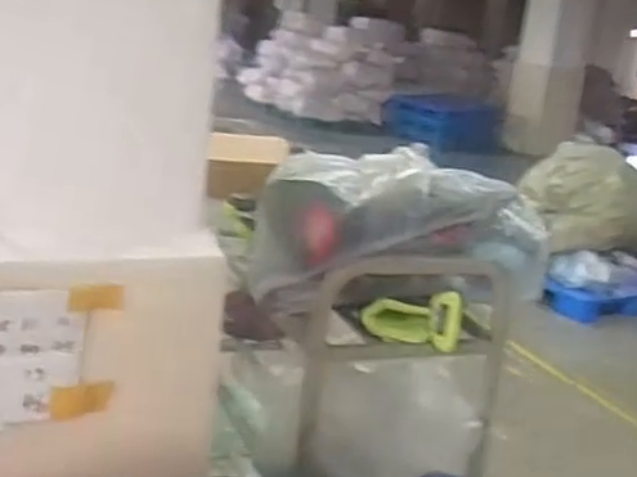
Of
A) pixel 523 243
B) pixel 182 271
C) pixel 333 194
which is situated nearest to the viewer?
pixel 182 271

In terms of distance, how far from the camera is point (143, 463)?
920 millimetres

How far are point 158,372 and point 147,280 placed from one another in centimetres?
10.3

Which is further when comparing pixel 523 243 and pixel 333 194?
pixel 523 243

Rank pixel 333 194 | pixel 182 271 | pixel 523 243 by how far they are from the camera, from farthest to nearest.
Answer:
pixel 523 243 → pixel 333 194 → pixel 182 271

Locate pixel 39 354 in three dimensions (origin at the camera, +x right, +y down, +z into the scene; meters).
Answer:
(-0.265, 0.111, 0.828)

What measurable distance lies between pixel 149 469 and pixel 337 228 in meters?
0.36

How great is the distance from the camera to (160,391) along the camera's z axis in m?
0.92

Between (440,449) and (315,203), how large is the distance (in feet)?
1.43

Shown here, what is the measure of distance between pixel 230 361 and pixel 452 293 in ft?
2.50

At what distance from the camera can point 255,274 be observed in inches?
44.81

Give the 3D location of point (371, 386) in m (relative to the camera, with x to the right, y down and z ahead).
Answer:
(0.082, 0.230, 1.291)

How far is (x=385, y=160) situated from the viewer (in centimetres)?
113.1

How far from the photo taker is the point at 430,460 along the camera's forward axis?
48.19 inches

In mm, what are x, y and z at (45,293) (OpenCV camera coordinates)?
(-256, 52, 818)

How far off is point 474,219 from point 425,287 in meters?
0.14

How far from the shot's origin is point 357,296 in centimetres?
116.0

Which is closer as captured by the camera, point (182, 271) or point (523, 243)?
point (182, 271)

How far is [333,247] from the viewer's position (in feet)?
3.48

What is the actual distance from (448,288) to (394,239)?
6.41 inches

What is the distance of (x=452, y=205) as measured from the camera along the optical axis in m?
1.08

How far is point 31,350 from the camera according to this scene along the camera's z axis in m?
0.82

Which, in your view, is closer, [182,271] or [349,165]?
[182,271]
